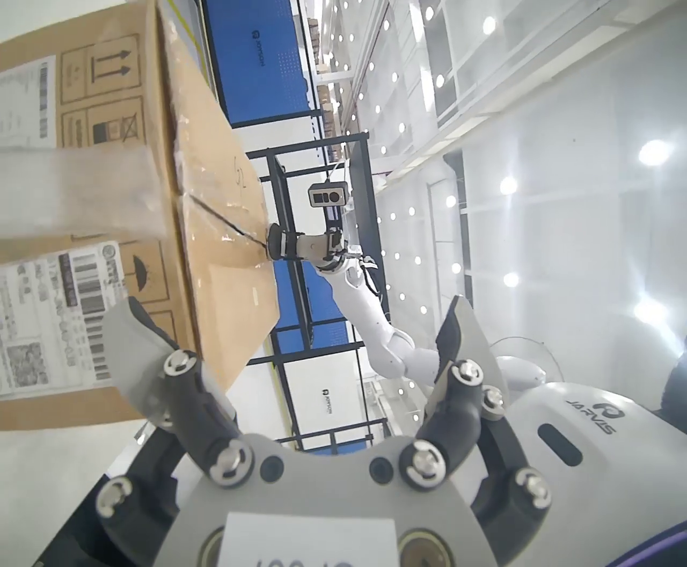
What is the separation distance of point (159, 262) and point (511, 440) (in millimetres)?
165

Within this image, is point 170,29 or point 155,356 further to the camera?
point 170,29

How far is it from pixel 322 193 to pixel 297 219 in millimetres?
2809

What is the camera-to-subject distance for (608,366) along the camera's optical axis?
2.14 metres

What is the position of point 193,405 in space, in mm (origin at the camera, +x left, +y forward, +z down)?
(34, 64, 29)

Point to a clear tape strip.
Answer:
[80, 194]

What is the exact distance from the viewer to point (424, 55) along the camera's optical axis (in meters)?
3.67

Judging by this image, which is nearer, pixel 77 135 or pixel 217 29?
pixel 77 135

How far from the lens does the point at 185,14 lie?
219.8 centimetres

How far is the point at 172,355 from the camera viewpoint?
7.4 cm

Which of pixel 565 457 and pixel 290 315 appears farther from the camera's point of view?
pixel 290 315

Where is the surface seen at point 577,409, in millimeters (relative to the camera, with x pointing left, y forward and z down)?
(-335, 321, 164)

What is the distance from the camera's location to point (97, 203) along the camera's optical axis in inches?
5.07

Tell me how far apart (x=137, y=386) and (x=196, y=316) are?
2.99 inches

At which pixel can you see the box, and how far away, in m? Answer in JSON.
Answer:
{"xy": [80, 133], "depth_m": 0.127}

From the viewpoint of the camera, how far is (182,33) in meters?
2.10

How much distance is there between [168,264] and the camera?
13.5cm

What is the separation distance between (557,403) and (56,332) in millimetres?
545

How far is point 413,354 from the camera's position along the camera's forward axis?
63.7 cm
